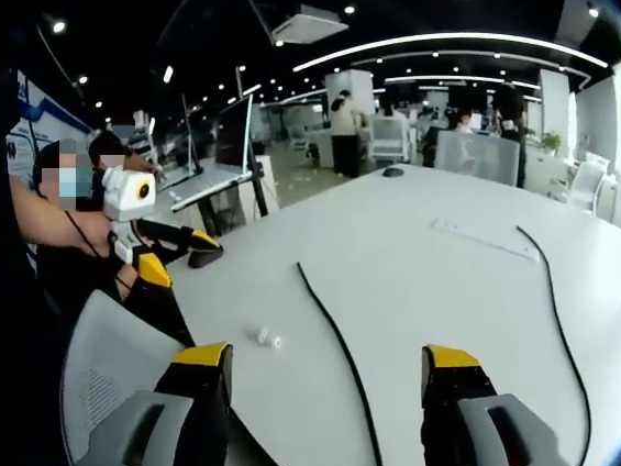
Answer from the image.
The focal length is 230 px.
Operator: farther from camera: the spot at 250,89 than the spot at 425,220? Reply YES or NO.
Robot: YES
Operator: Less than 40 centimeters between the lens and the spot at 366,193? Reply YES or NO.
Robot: NO
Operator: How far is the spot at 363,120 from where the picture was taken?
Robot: About 326.1 centimeters from the camera.
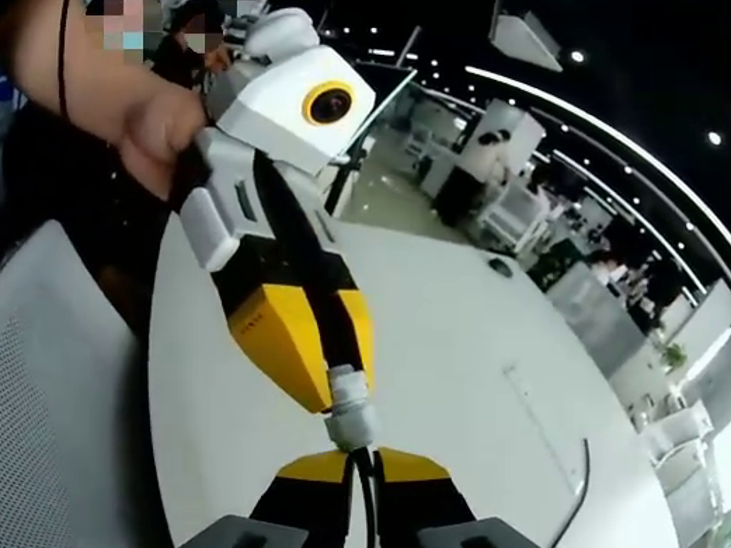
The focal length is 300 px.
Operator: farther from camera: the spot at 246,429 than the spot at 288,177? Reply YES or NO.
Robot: YES
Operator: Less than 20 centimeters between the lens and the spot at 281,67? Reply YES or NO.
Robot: YES
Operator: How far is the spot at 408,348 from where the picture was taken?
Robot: About 44.6 centimeters from the camera.
